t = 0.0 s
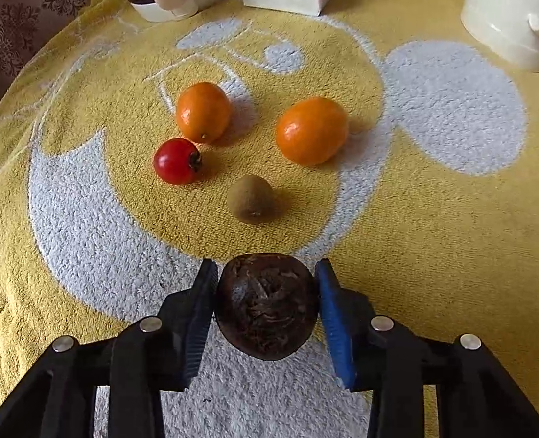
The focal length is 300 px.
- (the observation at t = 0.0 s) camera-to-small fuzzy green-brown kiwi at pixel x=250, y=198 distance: 5.9 inches
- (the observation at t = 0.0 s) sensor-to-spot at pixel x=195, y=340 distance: 3.2 inches
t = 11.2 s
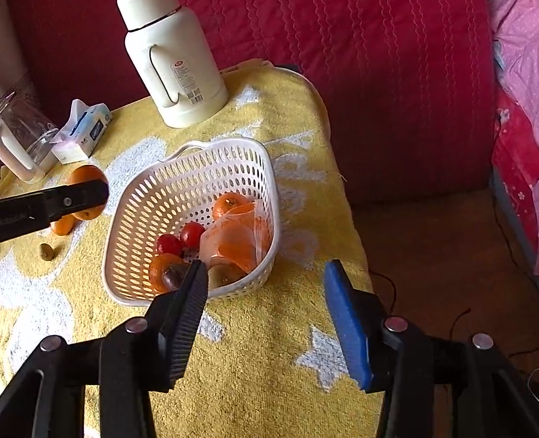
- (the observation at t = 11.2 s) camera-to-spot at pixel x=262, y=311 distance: 10.1 inches
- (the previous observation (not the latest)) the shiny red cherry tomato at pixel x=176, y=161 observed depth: 6.6 inches
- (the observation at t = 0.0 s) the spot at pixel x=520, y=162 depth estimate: 6.2 inches
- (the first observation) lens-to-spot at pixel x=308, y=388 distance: 5.1 inches
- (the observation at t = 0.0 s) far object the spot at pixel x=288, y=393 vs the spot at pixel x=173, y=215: the spot at pixel x=173, y=215
